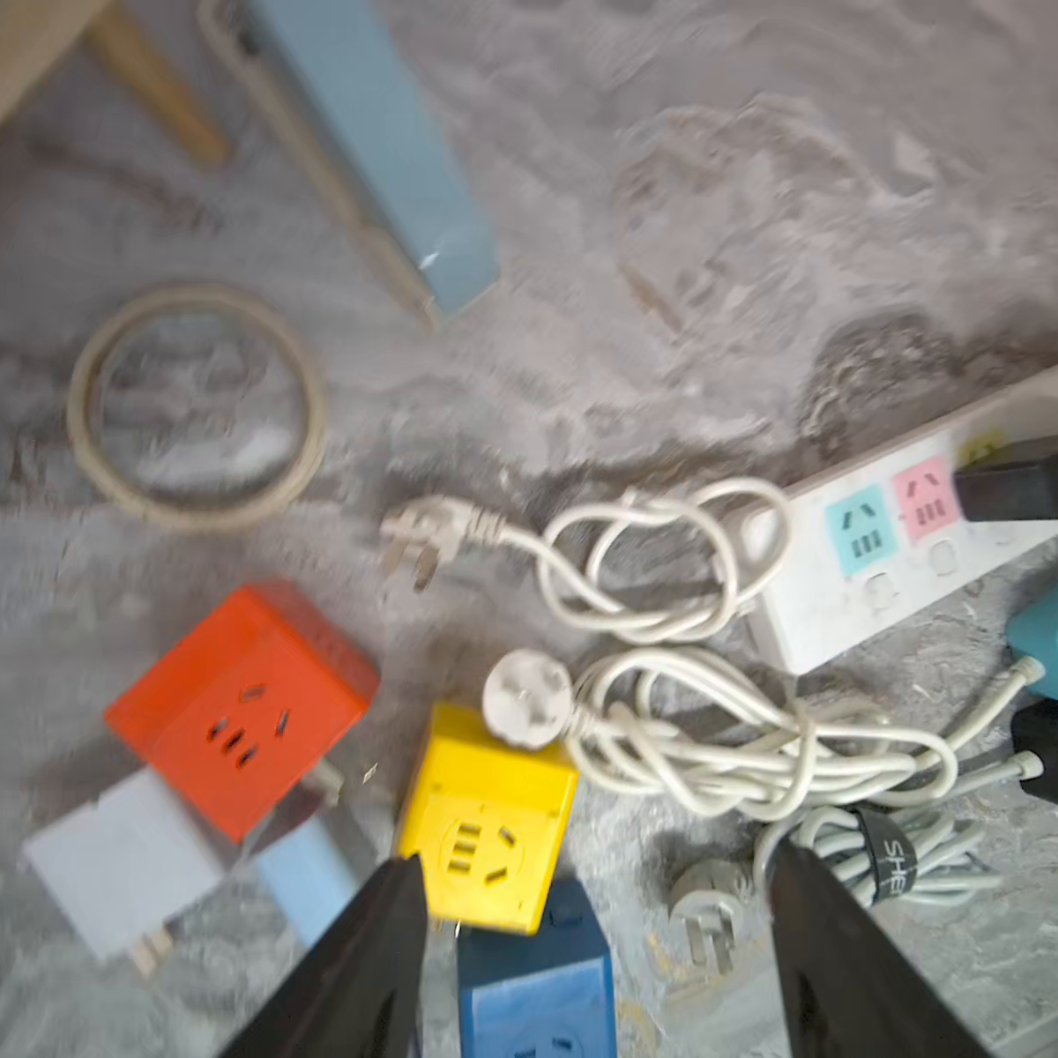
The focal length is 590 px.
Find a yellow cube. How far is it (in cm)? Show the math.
Location: (485, 815)
Edges: (406, 800), (562, 844)
Span in pixels = √((562 − 406)² + (844 − 800)²) = 162 px
Physical span ≈ 6.0 cm
Distance = focal length × physical span / span in pixels = 590 × 6.0 / 162 = 21.9 cm
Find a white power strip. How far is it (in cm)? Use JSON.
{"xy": [892, 558], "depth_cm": 29.8}
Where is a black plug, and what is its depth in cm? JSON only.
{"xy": [1040, 472], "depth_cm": 26.3}
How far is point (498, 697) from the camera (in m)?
0.226
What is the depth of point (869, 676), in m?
0.331
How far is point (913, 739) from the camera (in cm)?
29.4
